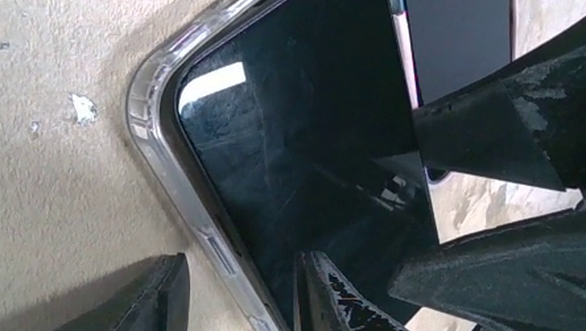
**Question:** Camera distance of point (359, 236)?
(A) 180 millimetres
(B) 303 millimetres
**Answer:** (A)

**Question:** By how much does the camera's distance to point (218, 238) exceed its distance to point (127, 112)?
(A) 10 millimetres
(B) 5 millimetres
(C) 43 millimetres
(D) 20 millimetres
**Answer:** (D)

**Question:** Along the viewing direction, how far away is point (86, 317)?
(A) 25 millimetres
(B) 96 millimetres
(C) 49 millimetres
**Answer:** (B)

